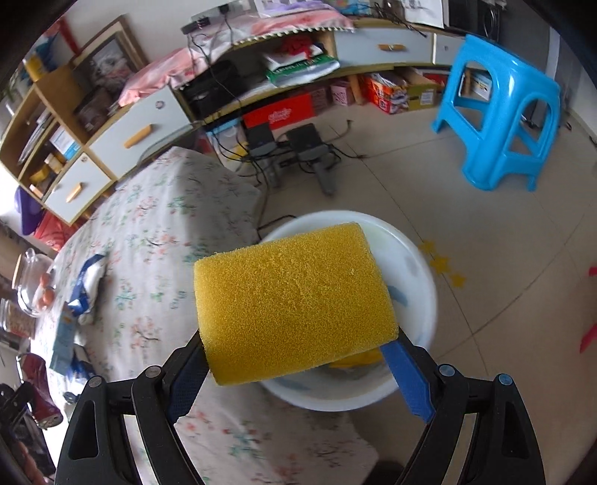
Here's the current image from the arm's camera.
Question: Determine whether the spot at (x=292, y=184) or the spot at (x=247, y=219) is closer to the camera.
Answer: From the camera's viewpoint, the closer of the spot at (x=292, y=184) and the spot at (x=247, y=219) is the spot at (x=247, y=219).

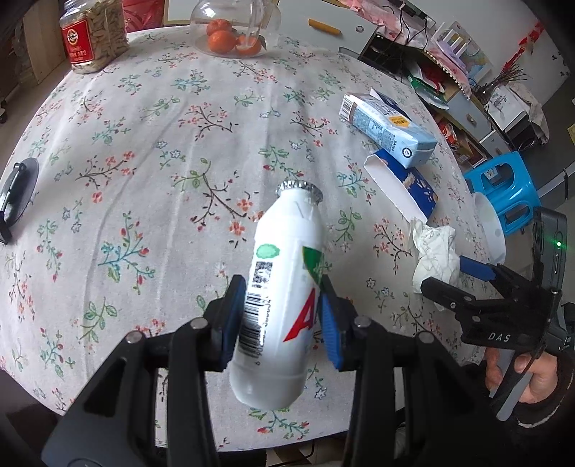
Question: Determine whether the spot at (x=314, y=261) or the spot at (x=152, y=202) is closer to the camera.
Answer: From the camera's viewpoint, the closer of the spot at (x=314, y=261) and the spot at (x=152, y=202) is the spot at (x=314, y=261).

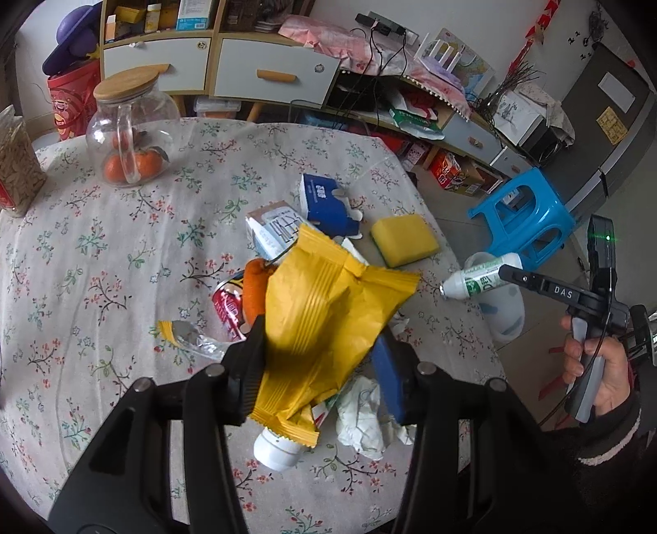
Question: Determine whether the spot at (x=128, y=122) or the spot at (x=424, y=404) is closer to the camera.
Answer: From the camera's viewpoint, the closer of the spot at (x=128, y=122) and the spot at (x=424, y=404) is the spot at (x=424, y=404).

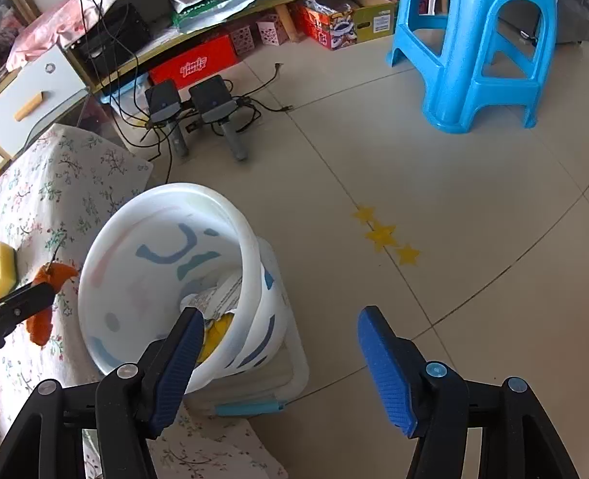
Question: Determine whether the spot at (x=132, y=113) or the spot at (x=405, y=473) is closer to the camera.
Answer: From the camera's viewpoint, the closer of the spot at (x=132, y=113) and the spot at (x=405, y=473) is the spot at (x=405, y=473).

